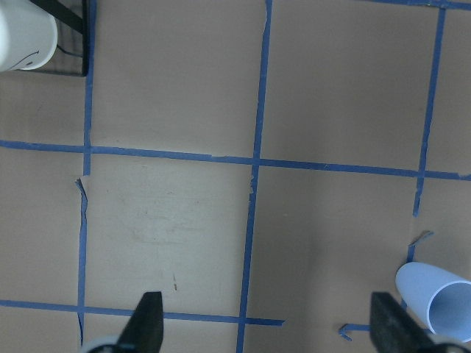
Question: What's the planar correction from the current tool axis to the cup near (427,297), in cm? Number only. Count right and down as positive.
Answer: 21.9, 11.5

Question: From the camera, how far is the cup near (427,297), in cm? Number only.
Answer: 41.4

